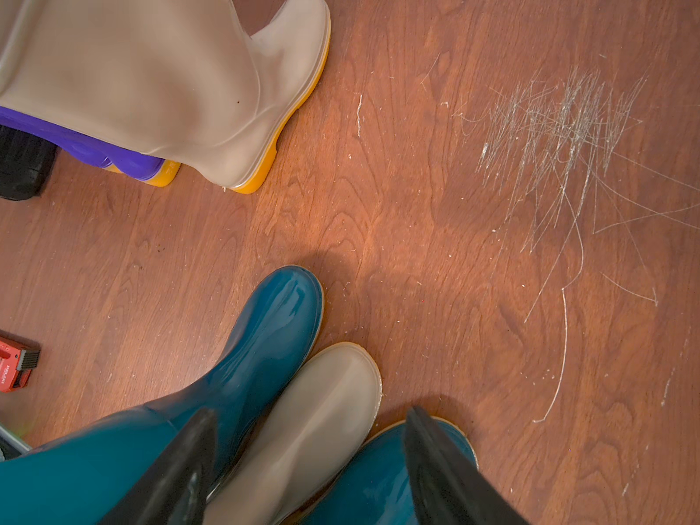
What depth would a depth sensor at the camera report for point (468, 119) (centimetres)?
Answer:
33.4 centimeters
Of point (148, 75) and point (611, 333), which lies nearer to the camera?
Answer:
Point (148, 75)
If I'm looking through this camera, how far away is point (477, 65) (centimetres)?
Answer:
34.2 centimeters
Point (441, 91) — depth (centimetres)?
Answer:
34.3 centimeters
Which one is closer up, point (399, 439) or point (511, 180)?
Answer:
Point (399, 439)
